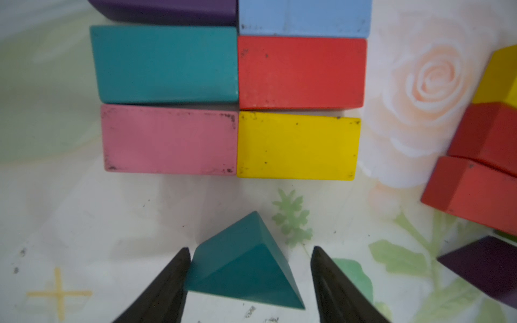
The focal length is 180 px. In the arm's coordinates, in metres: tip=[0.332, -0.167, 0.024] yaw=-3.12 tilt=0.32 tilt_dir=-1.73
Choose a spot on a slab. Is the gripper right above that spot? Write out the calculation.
Slab: at (160, 140)
Where the gripper would land: (253, 258)
Error right in the image ≈ -0.042 m
Error up in the image ≈ 0.059 m
Image right, in the arm's axes = (cos(yaw), sin(yaw)) = (cos(-3.12), sin(-3.12)) = (-1.000, -0.022)
Image up, in the arm's axes = (-sin(yaw), cos(yaw)) = (0.022, -1.000)
Move = error right · image right + error up · image up = -0.042 · (-1.000, -0.022) + 0.059 · (0.022, -1.000) = (0.043, -0.058) m
New position = tip + move = (0.332, -0.167) + (0.043, -0.058) = (0.375, -0.225) m
Distance to move = √(0.043² + (-0.058)²) = 0.072 m
Lined up (within 0.02 m)? 0.072 ≥ 0.02, so no
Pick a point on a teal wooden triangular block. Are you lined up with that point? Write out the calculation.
Teal wooden triangular block: at (239, 266)
Where the gripper would land: (253, 258)
Error right in the image ≈ -0.007 m
Error up in the image ≈ 0.011 m (measured in the arm's xy plane; from this camera angle, the point appears below the landing spot)
Image right, in the arm's axes = (cos(yaw), sin(yaw)) = (cos(-3.12), sin(-3.12)) = (-1.000, -0.022)
Image up, in the arm's axes = (-sin(yaw), cos(yaw)) = (0.022, -1.000)
Move = error right · image right + error up · image up = -0.007 · (-1.000, -0.022) + 0.011 · (0.022, -1.000) = (0.007, -0.011) m
New position = tip + move = (0.332, -0.167) + (0.007, -0.011) = (0.339, -0.178) m
Distance to move = √(0.007² + (-0.011)²) = 0.013 m
Lined up (within 0.02 m)? 0.013 < 0.02, so yes
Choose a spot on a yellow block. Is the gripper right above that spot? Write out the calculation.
Yellow block: at (289, 146)
Where the gripper would land: (253, 258)
Error right in the image ≈ 0.018 m
Error up in the image ≈ 0.056 m
Image right, in the arm's axes = (cos(yaw), sin(yaw)) = (cos(-3.12), sin(-3.12)) = (-1.000, -0.022)
Image up, in the arm's axes = (-sin(yaw), cos(yaw)) = (0.022, -1.000)
Move = error right · image right + error up · image up = 0.018 · (-1.000, -0.022) + 0.056 · (0.022, -1.000) = (-0.017, -0.056) m
New position = tip + move = (0.332, -0.167) + (-0.017, -0.056) = (0.315, -0.223) m
Distance to move = √((-0.017)² + (-0.056)²) = 0.059 m
Lined up (within 0.02 m)? 0.059 ≥ 0.02, so no
